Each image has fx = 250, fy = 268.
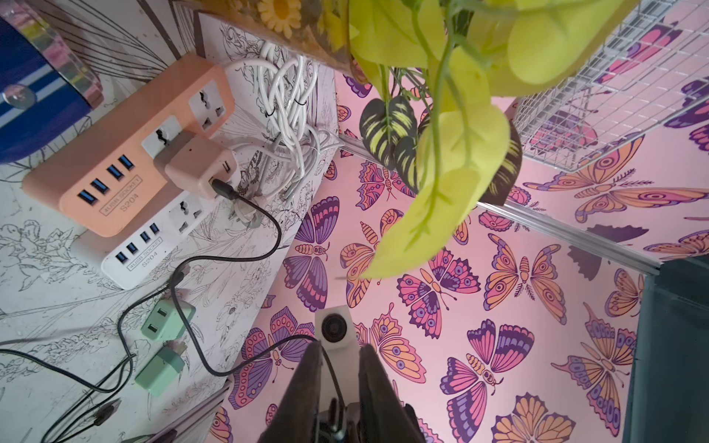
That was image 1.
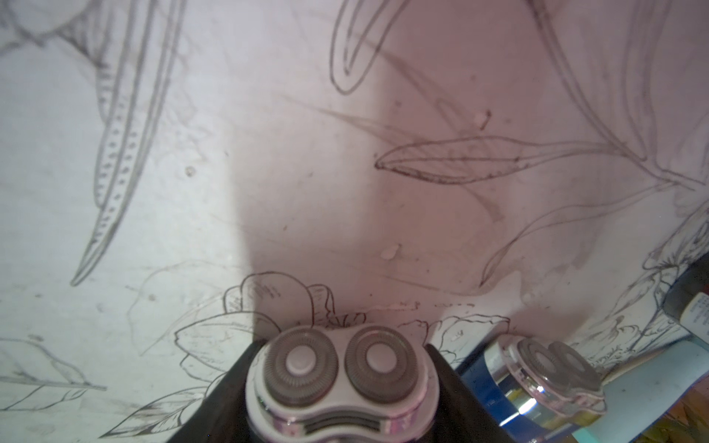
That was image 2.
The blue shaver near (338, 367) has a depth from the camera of 68 millimeters.
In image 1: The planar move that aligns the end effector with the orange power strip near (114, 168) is 161 millimeters to the left and 37 millimeters up.
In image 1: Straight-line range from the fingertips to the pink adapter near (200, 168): 169 millimeters.
